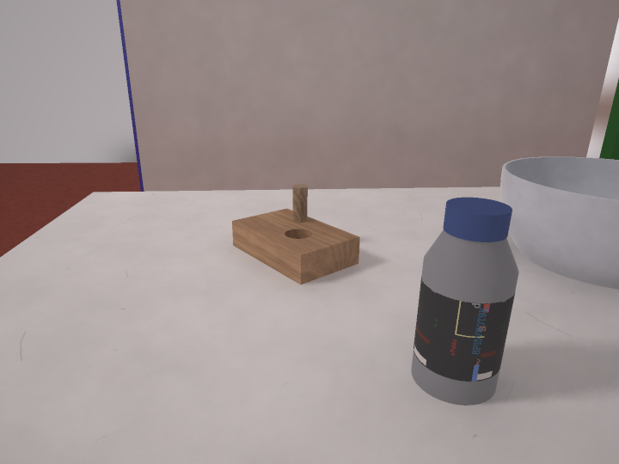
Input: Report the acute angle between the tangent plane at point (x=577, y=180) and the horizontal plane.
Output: 82°
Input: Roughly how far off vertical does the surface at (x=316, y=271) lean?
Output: 0°
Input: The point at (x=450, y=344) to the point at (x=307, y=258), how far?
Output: 151mm
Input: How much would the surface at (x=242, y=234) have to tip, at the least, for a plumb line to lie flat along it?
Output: 0°
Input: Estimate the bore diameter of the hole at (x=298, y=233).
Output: 24mm
